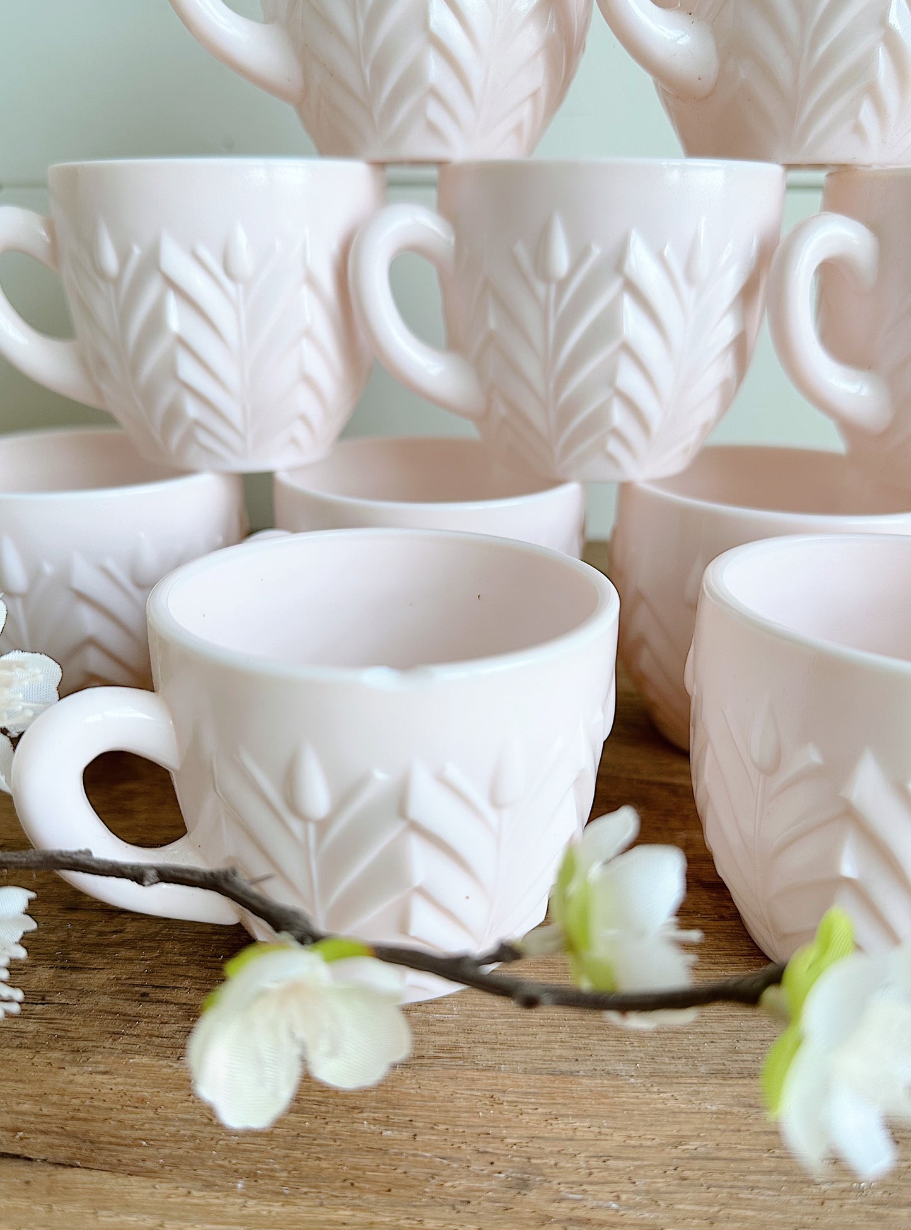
Prompt: What's the end-to-end length of the white artificial blossom at x=295, y=1028?
A) 30 mm
B) 17 mm
C) 55 mm
Response: A

Prompt: Say which is nearer to the lens: the pink milk glass cup at x=353, y=731 or the white artificial blossom at x=295, y=1028.
A) the pink milk glass cup
B) the white artificial blossom
Response: B

Prompt: From this photo, how wide is the pink milk glass cup at x=353, y=731?
A) 62 mm
B) 104 mm
C) 37 mm
Response: B

Prompt: Give the true size of the cup rim at x=383, y=674 along its longest axis.
A) 78 mm
B) 121 mm
Response: A

Prompt: I'd like to know the width of the curved glass handle at x=77, y=816. (in mm) A rough figure will do.
Response: 30 mm.

